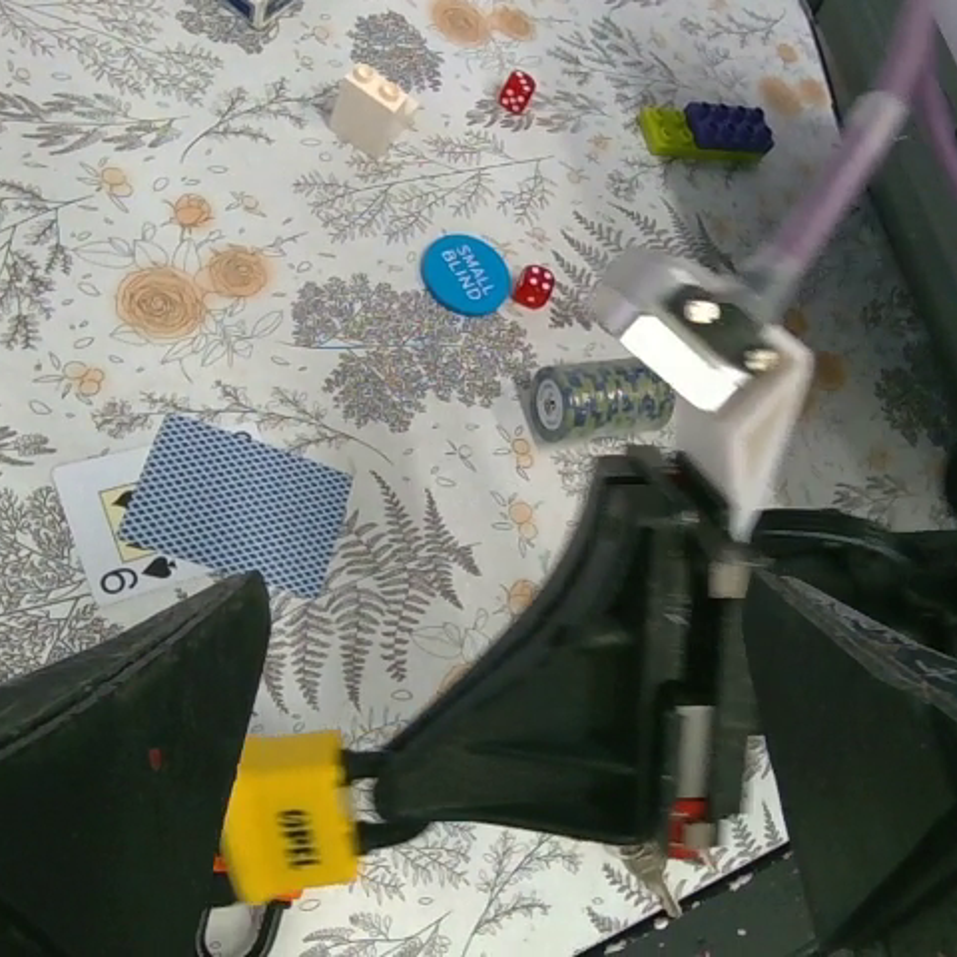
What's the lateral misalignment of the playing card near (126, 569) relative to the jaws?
0.160 m to the left
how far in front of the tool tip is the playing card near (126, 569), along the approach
Roughly 0.118 m
